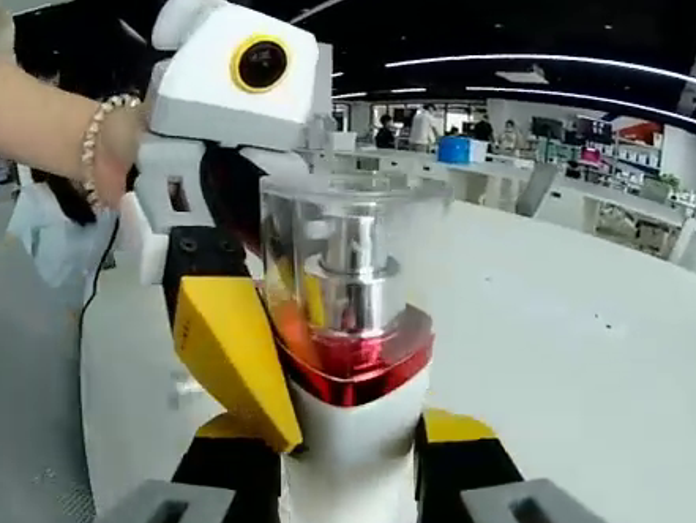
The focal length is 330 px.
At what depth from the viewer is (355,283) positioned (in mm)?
71

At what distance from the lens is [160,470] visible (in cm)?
18.9

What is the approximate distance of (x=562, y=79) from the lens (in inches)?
167.52

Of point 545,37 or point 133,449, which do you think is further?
point 545,37

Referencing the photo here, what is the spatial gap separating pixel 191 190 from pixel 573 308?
1.700 feet

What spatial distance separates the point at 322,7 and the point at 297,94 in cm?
430.3

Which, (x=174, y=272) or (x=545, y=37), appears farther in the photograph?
(x=545, y=37)

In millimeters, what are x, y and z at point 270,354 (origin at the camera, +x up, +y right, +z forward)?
(-23, -19, 78)

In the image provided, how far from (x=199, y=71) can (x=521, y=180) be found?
2605 mm

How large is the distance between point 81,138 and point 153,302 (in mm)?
354

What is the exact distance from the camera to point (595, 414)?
23.0 centimetres

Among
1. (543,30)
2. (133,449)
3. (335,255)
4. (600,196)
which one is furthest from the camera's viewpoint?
(543,30)

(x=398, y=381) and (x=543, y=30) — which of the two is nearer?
(x=398, y=381)

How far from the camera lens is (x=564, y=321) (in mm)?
391

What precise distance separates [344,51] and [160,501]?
234.46 inches

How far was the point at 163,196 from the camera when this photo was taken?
0.10 m

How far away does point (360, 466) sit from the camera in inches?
3.23

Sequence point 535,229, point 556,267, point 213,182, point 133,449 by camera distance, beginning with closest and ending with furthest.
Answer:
point 213,182
point 133,449
point 556,267
point 535,229

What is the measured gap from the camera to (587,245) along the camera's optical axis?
723mm

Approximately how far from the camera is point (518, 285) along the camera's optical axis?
1.652 feet

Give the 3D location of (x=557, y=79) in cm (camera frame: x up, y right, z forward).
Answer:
(318.3, 366.5, 430.9)

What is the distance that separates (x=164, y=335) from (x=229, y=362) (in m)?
0.36

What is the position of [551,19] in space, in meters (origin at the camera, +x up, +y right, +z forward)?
(2.777, 2.329, 2.500)
